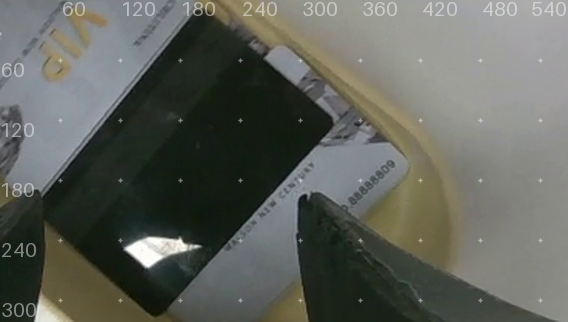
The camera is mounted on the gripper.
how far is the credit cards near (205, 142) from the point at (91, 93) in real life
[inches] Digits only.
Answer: 1.5
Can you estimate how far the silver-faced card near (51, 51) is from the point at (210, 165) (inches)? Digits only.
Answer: 2.4
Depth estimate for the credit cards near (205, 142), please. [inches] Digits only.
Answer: 8.0
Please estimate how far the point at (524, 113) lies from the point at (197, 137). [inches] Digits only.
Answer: 3.8
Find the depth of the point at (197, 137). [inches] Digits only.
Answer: 8.0
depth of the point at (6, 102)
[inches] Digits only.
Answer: 8.0
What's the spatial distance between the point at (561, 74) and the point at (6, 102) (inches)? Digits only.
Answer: 6.6
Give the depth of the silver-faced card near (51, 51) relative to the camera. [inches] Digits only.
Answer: 7.8
